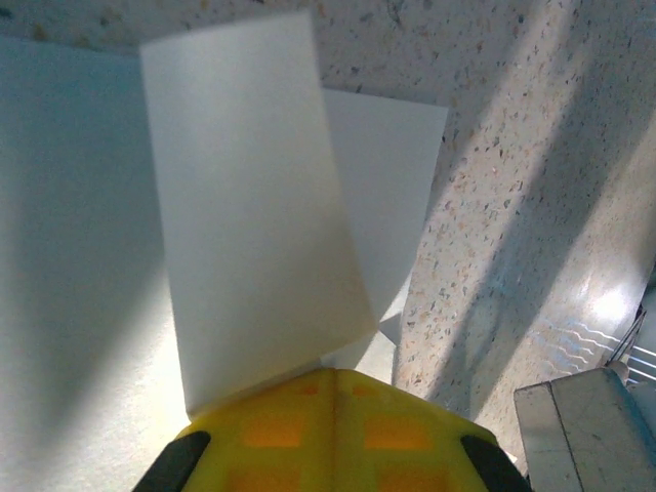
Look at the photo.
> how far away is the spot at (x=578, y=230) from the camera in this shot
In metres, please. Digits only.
0.205
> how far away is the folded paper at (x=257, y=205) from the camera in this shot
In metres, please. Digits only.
0.065
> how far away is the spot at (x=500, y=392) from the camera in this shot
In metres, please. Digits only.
0.195
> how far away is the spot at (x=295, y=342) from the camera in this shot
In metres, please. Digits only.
0.081
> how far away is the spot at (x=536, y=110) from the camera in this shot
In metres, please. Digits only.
0.128
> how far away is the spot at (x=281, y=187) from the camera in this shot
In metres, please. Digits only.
0.067
